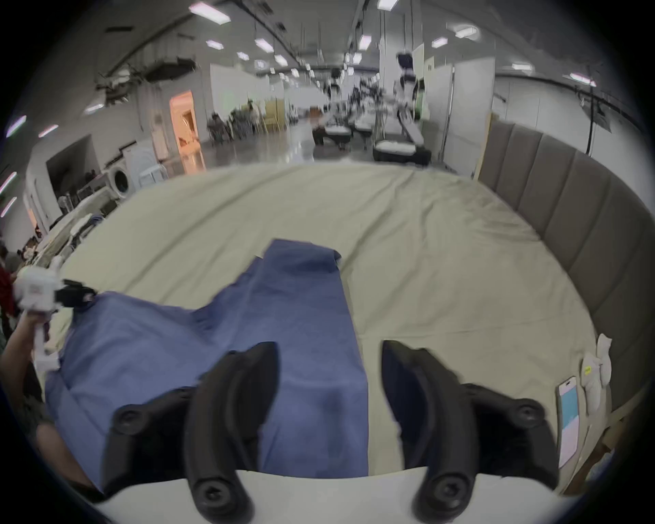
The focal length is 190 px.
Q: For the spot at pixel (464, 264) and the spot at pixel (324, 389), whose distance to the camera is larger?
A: the spot at pixel (464, 264)
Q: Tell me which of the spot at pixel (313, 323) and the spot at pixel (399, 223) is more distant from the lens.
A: the spot at pixel (399, 223)
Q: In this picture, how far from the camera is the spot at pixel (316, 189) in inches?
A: about 20.4 inches
